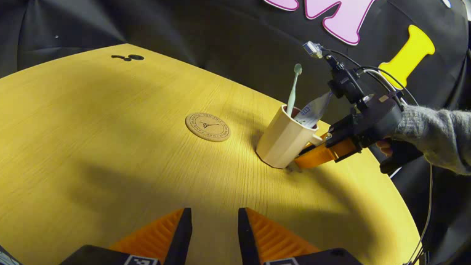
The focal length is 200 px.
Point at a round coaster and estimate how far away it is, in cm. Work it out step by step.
Position in the image: (207, 126)
Endpoints: (187, 116), (228, 137)
Span in the image = √((228 − 187)² + (137 − 116)²) = 46 px
Physical span ≈ 9.1 cm
Distance = focal length × physical span ÷ span in the image = 200 × 9.1 ÷ 46 = 39.6 cm
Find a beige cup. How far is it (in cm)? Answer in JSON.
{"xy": [286, 136], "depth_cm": 31.3}
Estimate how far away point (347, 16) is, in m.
0.438
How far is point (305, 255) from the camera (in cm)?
7.0
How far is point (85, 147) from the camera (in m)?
0.218
